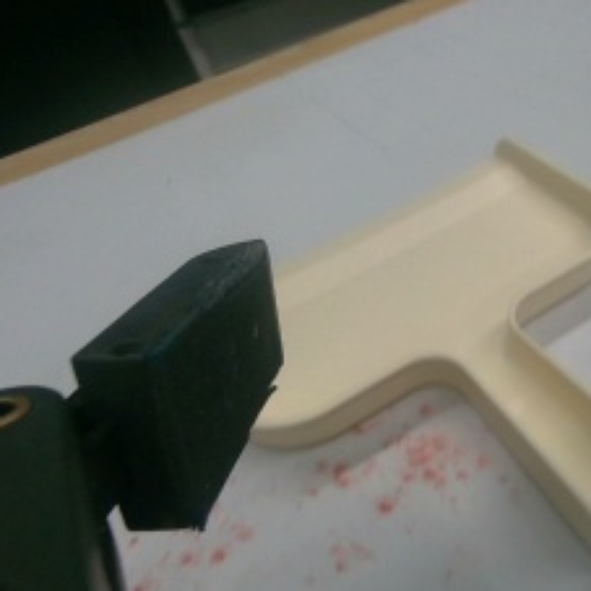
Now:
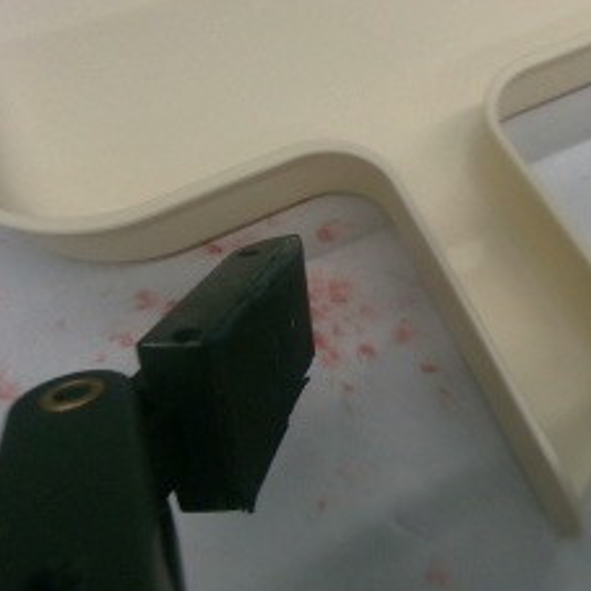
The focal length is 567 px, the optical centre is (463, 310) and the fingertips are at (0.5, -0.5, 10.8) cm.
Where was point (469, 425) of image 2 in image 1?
[534, 509]
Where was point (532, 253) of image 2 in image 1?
[555, 399]
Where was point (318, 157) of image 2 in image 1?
[418, 363]
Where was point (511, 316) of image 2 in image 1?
[549, 438]
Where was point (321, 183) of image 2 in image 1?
[419, 380]
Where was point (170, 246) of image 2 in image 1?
[334, 430]
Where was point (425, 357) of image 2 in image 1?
[499, 473]
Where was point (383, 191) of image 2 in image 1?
[457, 376]
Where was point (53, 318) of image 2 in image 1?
[269, 486]
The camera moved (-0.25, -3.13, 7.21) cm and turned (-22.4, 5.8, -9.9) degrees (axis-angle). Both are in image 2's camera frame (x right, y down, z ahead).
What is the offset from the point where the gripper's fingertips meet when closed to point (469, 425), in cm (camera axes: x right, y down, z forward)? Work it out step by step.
Match in image 1: (534, 509)
Lens distortion: small
Corrected for the turn = (534, 509) rotated by (22.4, -5.8, 9.9) degrees = (459, 284)
Disparity in y = 284 - 425 = -141 px
Pixels from centre = 284 - 310 = -26 px
Depth = (focal length * move down - pixels from centre * move ahead) / disparity = (567 * (-3.13) - (-26) * 7.21) / (-141) = (-1774.71 - (-187.46)) / (-141) = -1587.25 / (-141) = 11.3 cm
Right of the camera = (x - centre x) * depth / focal length = (469 - 463) * 11.3 / 567 = 0.1 cm
Down from the camera = (y - centre y) * depth / focal length = (425 - 310) * 11.3 / 567 = 2.3 cm
From the fingertips = (right, down, depth) - fingertips = (0.1, 2.3, 11.3) - (0.5, -0.5, 10.8) = (-0.4, 2.8, 0.5) cm
Is that point where the fingertips would close? no
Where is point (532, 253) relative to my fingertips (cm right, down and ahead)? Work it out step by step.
Match in image 1: (555, 399)
Lens distortion: small
Corrected for the turn = (555, 399) rotated by (22.4, -5.8, 9.9) degrees = (500, 185)
Disparity in y = 185 - 253 = -68 px
Pixels from centre = 185 - 310 = -125 px
Depth = (focal length * move down - pixels from centre * move ahead) / disparity = (567 * (-3.13) - (-125) * 7.21) / (-68) = (-1774.71 - (-901.25)) / (-68) = -873.46 / (-68) = 12.8 cm
Right of the camera = (x - centre x) * depth / focal length = (532 - 463) * 12.8 / 567 = 1.6 cm
Down from the camera = (y - centre y) * depth / focal length = (253 - 310) * 12.8 / 567 = -1.3 cm
From the fingertips = (right, down, depth) - fingertips = (1.6, -1.3, 12.8) - (0.5, -0.5, 10.8) = (1.1, -0.8, 2.0) cm
Is that point where the fingertips would close? no
